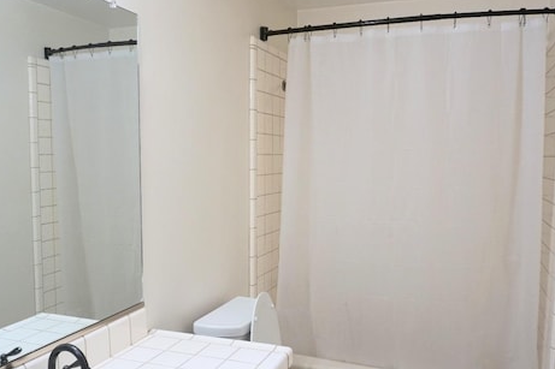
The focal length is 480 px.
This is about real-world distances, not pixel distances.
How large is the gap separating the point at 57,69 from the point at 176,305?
993 millimetres

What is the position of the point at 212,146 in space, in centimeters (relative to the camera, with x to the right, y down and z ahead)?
(-30, -17, 220)

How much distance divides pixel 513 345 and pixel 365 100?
1.47 metres

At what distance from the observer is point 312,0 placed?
3.03 meters

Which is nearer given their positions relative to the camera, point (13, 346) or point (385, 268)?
point (13, 346)

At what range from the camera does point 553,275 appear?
2.23 meters

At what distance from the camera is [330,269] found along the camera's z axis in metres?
2.63

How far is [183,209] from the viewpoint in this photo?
1968mm

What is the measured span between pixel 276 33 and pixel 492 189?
1.38 metres

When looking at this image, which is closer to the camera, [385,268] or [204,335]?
[204,335]

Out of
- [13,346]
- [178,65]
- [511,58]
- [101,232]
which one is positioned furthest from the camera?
[511,58]

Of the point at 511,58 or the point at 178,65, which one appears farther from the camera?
the point at 511,58

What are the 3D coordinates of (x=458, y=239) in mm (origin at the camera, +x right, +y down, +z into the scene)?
(921, 284, 2430)

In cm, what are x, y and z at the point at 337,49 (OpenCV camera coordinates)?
(32, -71, 256)

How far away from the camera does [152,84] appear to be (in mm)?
1753

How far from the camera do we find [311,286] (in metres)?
2.67

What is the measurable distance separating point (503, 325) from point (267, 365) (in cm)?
154

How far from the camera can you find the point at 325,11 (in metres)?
3.19

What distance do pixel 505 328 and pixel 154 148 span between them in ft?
6.37

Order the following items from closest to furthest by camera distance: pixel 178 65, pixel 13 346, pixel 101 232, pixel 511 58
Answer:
pixel 13 346, pixel 101 232, pixel 178 65, pixel 511 58

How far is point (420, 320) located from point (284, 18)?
1.97 m

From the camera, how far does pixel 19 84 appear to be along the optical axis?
1290 millimetres

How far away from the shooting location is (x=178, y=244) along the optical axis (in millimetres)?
1936
